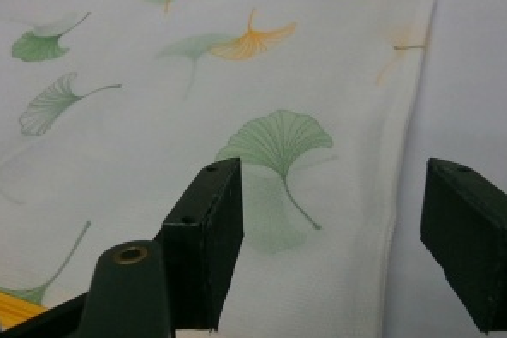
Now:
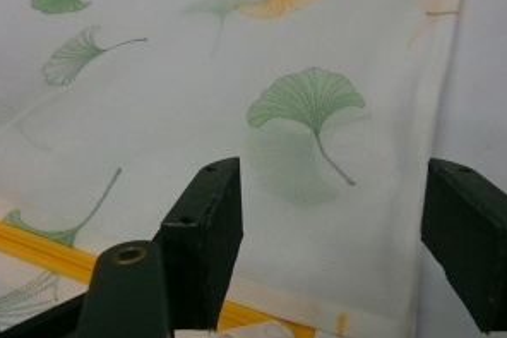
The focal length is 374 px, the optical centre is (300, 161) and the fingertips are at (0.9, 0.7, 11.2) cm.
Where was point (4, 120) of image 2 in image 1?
out of view
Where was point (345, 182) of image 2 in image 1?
[311, 227]
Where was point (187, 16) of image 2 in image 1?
[161, 59]
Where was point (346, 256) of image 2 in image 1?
[311, 305]
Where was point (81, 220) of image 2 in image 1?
[49, 277]
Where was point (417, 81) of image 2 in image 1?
[383, 117]
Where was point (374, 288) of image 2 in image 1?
[337, 337]
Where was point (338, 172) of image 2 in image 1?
[305, 217]
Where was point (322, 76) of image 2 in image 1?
[289, 118]
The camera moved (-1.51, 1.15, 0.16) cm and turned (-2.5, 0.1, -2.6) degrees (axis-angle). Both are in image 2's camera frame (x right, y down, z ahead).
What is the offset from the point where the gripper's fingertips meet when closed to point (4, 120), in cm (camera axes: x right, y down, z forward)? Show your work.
In image 1: out of view, so can't triangulate
Depth by eye ≈ 19.1 cm
Right of the camera ≈ -15.3 cm
Down from the camera ≈ -2.1 cm
Offset = (right, down, depth) − fingertips = (-15.3, -2.1, 19.1) − (0.9, 0.7, 11.2) = (-16.2, -2.8, 7.9) cm
If I closed now, would that point be between the fingertips? no
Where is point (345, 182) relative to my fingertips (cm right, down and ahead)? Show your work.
In image 1: (311, 227)
Lens distortion: small
Corrected for the turn = (311, 227) rotated by (2.5, -0.1, 2.6) degrees = (308, 211)
Parallax in x = 308 − 345 = -37 px
Pixels from centre = 308 − 300 = 8 px
Depth = (focal length × move right − pixels from centre × move ahead) ÷ parallax = (374 × (-1.51) − 8 × 0.16) ÷ (-37) = (-564.74 − 1.28) ÷ (-37) = -566.02 ÷ (-37) = 15.3 cm
Right of the camera = (x − centre x) × depth ÷ focal length = (345 − 300) × 15.3 ÷ 374 = 1.8 cm
Down from the camera = (y − centre y) × depth ÷ focal length = (182 − 161) × 15.3 ÷ 374 = 0.9 cm
Offset = (right, down, depth) − fingertips = (1.8, 0.9, 15.3) − (0.9, 0.7, 11.2) = (0.9, 0.2, 4.1) cm
If I closed now, would that point be between the fingertips? no
